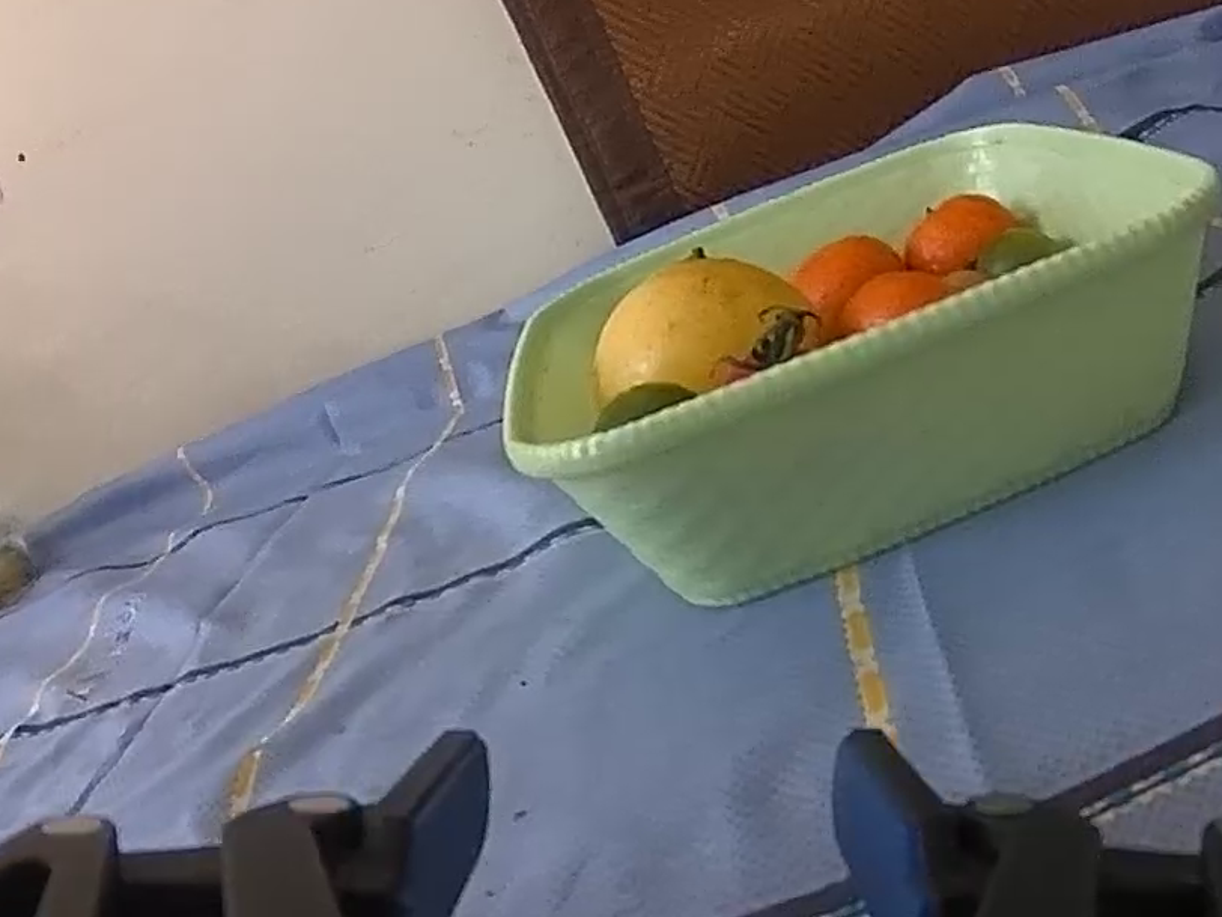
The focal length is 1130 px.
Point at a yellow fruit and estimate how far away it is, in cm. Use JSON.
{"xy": [693, 315], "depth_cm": 27.5}
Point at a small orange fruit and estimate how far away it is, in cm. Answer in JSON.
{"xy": [951, 234], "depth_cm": 33.1}
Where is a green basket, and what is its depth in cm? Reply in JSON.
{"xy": [775, 479], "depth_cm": 23.3}
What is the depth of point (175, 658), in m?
0.38
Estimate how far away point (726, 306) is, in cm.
27.5
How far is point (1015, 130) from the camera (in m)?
0.34
